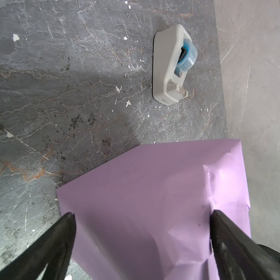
Is the target, the grey-white tape dispenser at (171, 67), left or right of where the fingers are?

Right.

For the gripper to line up with the grey-white tape dispenser at (171, 67), what vertical move in the gripper's frame is needed?

Up: 2.4 inches.

fingertips to the paper at (149, 184), forward component along the tool axis only?

About 0.6 inches.

To get the tool pointing straight at the paper at (149, 184), which way do I go and by how much?

Right: 0.2 inches; up: 0.6 inches.

